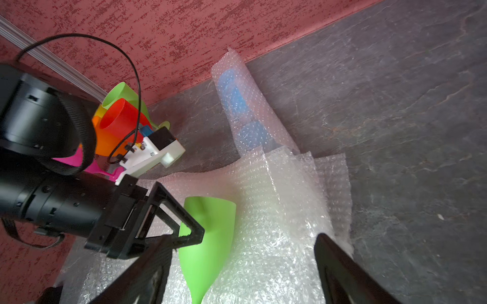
- What is the lateral distance, with direction, from the gripper tips to the bubble wrap tube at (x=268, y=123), in cm?
- right: 4.5cm
- What offset, measured in the gripper's frame, separates the fingertips from the blue goblet, in cm?
- left: 1.6cm, up: 1.8cm and forward: 28.4cm
- What's the approach distance from the fingertips to the bubble wrap tube, in cm?
- approximately 21.0cm
